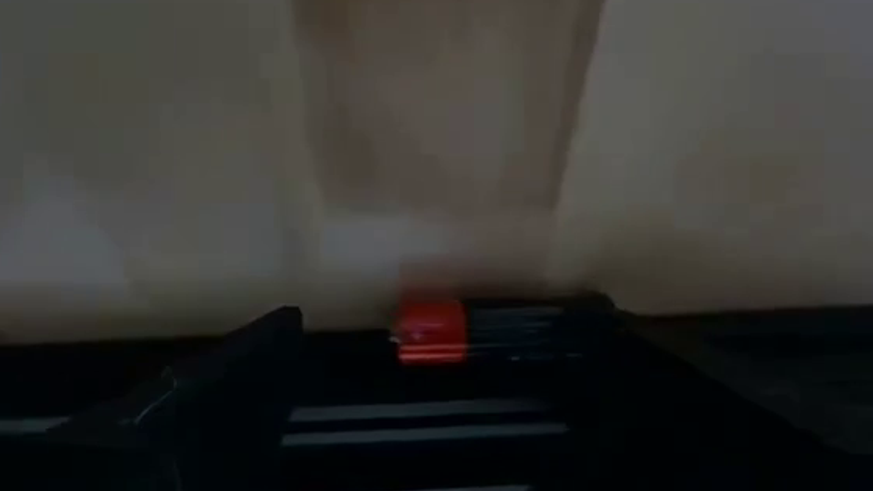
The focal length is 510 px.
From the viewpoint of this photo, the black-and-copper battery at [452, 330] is 11 centimetres away.
